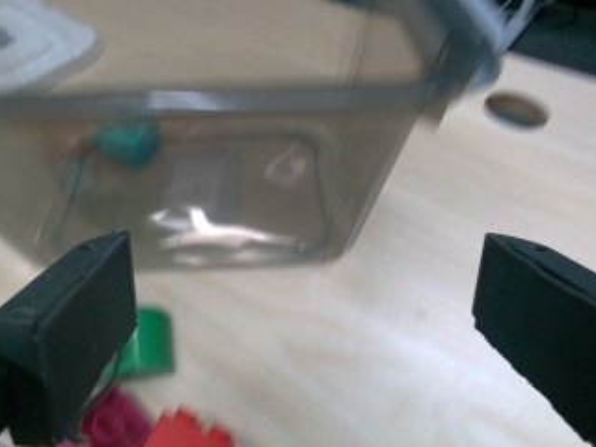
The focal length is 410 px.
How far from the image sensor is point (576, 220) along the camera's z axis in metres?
0.28

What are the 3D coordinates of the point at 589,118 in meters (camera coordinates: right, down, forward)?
(0.236, -0.086, 0.346)

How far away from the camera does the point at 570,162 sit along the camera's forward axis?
311 mm

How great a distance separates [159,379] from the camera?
195 millimetres

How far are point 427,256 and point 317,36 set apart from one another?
25.6cm

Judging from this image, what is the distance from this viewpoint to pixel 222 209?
7.24 inches

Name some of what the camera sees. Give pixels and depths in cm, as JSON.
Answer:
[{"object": "bin", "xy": [198, 176], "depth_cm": 16.1}, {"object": "green block", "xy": [149, 341], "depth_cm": 18.9}]

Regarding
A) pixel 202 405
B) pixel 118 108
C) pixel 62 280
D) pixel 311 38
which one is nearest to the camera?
pixel 62 280

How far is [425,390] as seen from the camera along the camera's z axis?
7.99 inches

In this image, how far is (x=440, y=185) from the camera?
28.8cm

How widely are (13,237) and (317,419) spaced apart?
17.1cm

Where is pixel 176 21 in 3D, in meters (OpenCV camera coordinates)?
(-0.123, -0.204, 0.398)

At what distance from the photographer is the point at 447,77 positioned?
5.30 inches

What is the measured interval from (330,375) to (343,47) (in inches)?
11.99

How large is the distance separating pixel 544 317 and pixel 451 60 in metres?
0.10

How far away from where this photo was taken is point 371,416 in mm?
193

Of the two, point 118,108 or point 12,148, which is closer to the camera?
point 118,108
